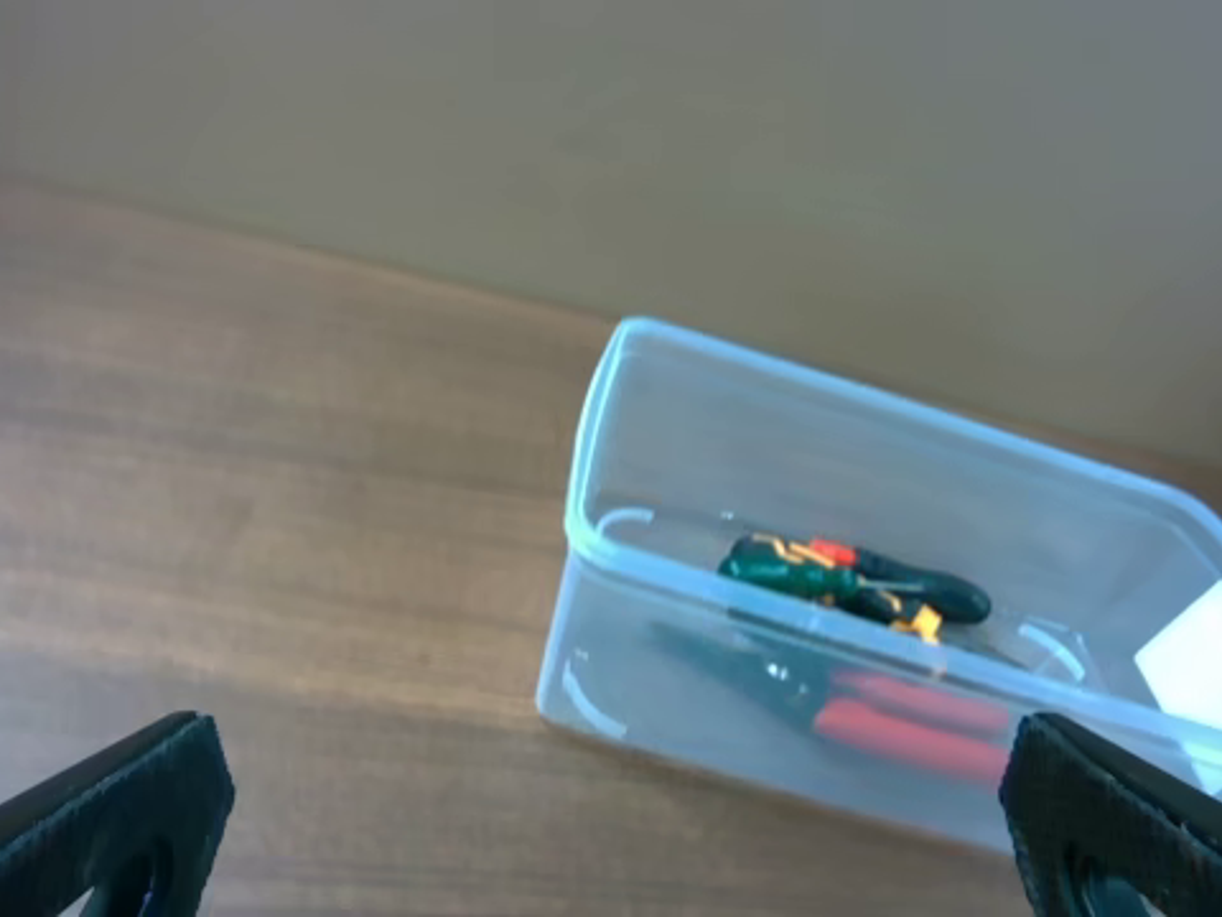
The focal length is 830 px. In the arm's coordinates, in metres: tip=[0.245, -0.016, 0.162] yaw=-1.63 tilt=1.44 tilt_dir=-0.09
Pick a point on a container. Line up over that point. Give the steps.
Container: pixel (1149, 638)
Where the gripper would land: below the image
Error right in the image ≈ 0.317 m
Error up in the image ≈ 0.236 m
Image right, in the arm's axes = (cos(yaw), sin(yaw)) = (cos(-1.63), sin(-1.63)) = (-0.059, -0.998)
Image up, in the arm's axes = (-sin(yaw), cos(yaw)) = (0.998, -0.059)
Move = error right × image right + error up × image up = 0.317 × (-0.059, -0.998) + 0.236 × (0.998, -0.059) = (0.217, -0.330) m
Target = tip + move = (0.245, -0.016) + (0.217, -0.330) = (0.462, -0.346) m
Distance to move = √(0.217² + (-0.330)²) = 0.395 m
Already lined up (within 0.02 m)? 0.395 ≥ 0.02, so no
